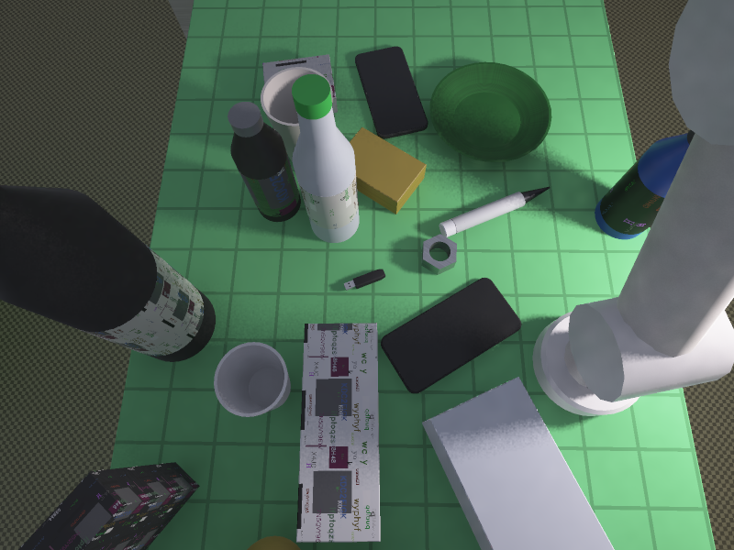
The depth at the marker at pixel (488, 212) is 563 millimeters.
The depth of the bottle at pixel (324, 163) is 424 millimeters.
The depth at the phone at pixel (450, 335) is 525 millimeters.
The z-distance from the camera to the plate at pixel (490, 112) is 628 millimeters.
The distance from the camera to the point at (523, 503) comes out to 399 millimeters.
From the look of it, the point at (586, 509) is 397 millimeters from the camera.
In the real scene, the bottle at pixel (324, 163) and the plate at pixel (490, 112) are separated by 310 millimeters, point to point.
